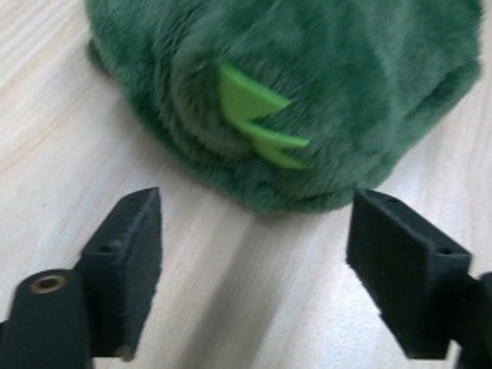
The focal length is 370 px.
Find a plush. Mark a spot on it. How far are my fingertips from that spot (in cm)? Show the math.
Where the fingertips would meet: at (255, 216), depth: about 11.4 cm
Plush: at (287, 85), depth: about 10.9 cm
Forward = object depth - fingertip depth = 10.9 - 11.4 = -0.5 cm
Right of the fingertips: about 0.9 cm
Down from the fingertips: about -3.9 cm
Straight-line distance = sqrt(forward^2 + right^2 + down^2) = sqrt((-0.5)^2 + 0.9^2 + (-3.9)^2) = 4.0 cm
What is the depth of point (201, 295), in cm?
13.4
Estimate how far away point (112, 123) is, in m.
0.159
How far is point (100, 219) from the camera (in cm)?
14.1
